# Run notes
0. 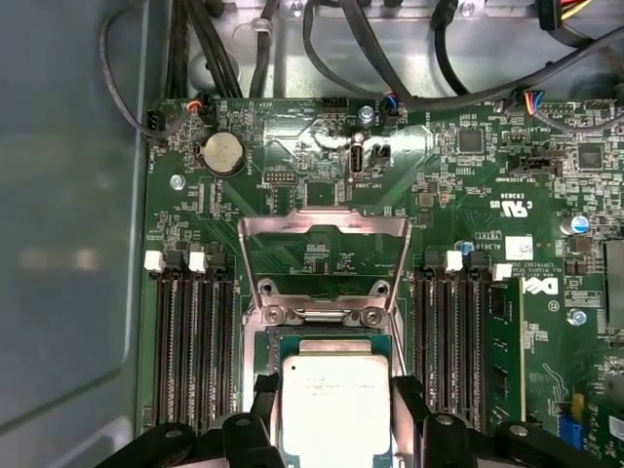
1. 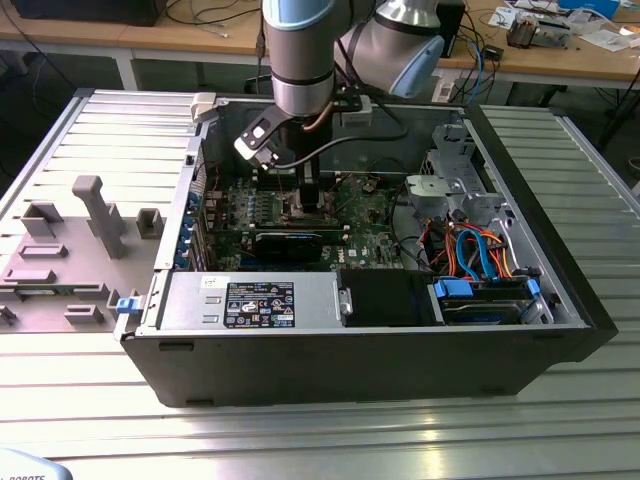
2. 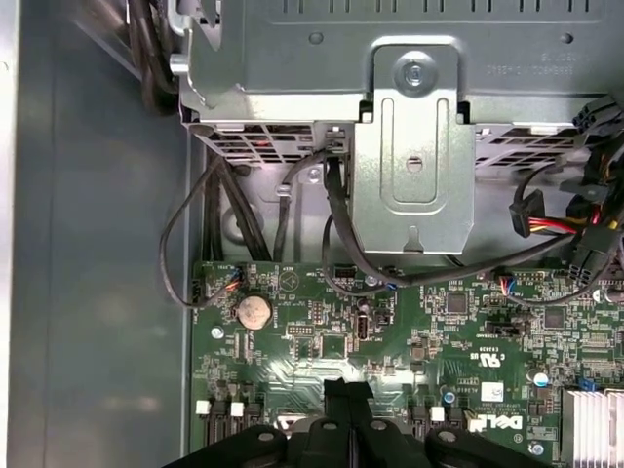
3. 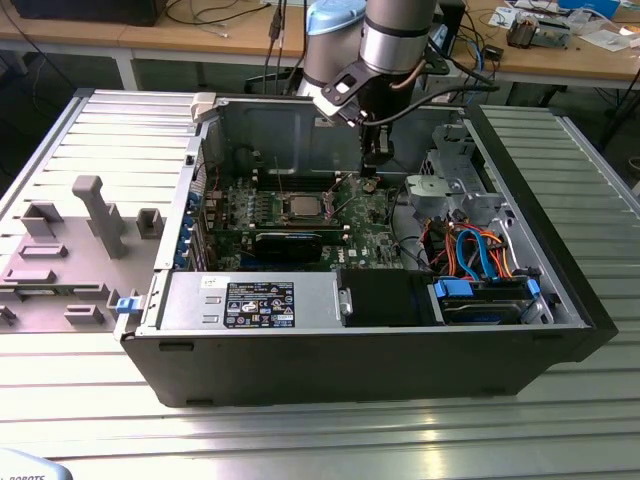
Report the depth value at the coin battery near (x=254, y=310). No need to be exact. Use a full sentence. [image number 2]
The coin battery near (x=254, y=310) lies at roughly 23 centimetres from the camera.
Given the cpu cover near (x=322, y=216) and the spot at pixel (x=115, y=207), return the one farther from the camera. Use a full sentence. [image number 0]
Checking the cpu cover near (x=322, y=216) against the spot at pixel (x=115, y=207), the farther from the camera turns out to be the spot at pixel (x=115, y=207).
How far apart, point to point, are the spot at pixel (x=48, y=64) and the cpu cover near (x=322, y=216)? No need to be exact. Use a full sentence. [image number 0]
The distance separating the spot at pixel (x=48, y=64) and the cpu cover near (x=322, y=216) is roughly 10 centimetres.
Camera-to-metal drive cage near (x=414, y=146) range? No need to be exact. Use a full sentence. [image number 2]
Along the camera's viewing axis, the metal drive cage near (x=414, y=146) is 15 centimetres out.
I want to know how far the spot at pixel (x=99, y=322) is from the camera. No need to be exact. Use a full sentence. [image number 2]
Along the camera's viewing axis, the spot at pixel (x=99, y=322) is 15 centimetres out.
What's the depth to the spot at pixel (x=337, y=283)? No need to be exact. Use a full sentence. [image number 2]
By my estimate, the spot at pixel (x=337, y=283) is 24 centimetres from the camera.
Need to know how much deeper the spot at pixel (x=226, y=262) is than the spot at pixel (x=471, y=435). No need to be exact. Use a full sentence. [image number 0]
From the viewpoint, the spot at pixel (x=226, y=262) is farther than the spot at pixel (x=471, y=435) by approximately 8 centimetres.
